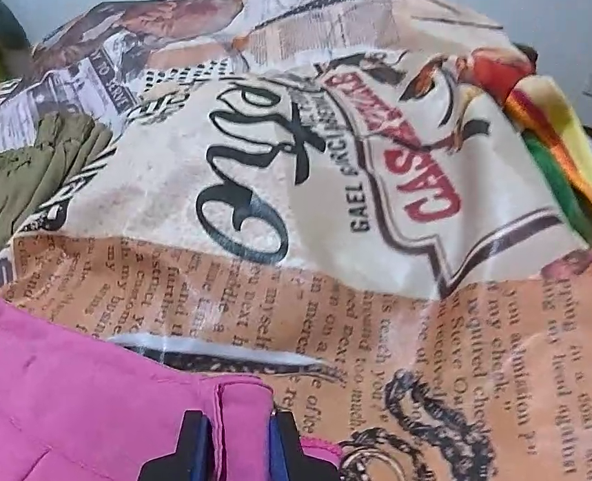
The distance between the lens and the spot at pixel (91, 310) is 21.6 cm.
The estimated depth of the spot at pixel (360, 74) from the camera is 42.8 cm.
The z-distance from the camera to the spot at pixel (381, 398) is 20.2 cm.
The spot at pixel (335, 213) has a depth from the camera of 25.6 cm.
